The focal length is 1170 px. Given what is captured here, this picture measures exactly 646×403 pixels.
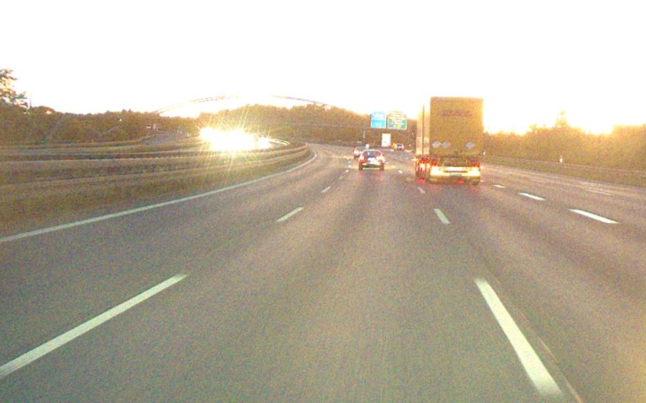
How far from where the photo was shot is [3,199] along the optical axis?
76.6ft

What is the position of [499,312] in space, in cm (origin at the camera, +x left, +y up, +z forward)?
(-172, -103, 1137)

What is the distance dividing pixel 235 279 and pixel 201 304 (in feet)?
7.83

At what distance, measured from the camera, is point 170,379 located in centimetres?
817

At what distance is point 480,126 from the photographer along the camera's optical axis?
177 ft

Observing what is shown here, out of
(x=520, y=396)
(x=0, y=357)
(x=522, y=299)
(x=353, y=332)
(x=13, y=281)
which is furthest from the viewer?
(x=13, y=281)

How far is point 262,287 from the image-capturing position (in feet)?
44.2

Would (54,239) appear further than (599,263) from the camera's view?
Yes

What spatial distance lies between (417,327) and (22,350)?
3352 mm

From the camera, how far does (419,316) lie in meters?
11.1

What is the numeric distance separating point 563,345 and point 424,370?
4.75 feet

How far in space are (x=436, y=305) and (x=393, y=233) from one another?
1056 cm

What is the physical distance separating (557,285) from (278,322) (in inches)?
169

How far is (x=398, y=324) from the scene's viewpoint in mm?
10525

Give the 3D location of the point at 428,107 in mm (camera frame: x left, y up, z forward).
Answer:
(-5192, 4437, 57642)

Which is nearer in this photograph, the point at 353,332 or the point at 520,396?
the point at 520,396

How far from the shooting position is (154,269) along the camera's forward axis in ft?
50.6

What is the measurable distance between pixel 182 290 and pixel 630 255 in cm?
777

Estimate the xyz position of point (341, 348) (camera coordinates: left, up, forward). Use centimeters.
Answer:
(-14, -110, 926)

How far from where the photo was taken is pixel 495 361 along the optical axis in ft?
28.4

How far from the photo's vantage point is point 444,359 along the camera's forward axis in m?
8.76

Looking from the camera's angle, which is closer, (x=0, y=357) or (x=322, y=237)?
(x=0, y=357)

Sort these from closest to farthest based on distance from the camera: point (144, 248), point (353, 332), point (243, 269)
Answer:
point (353, 332) → point (243, 269) → point (144, 248)
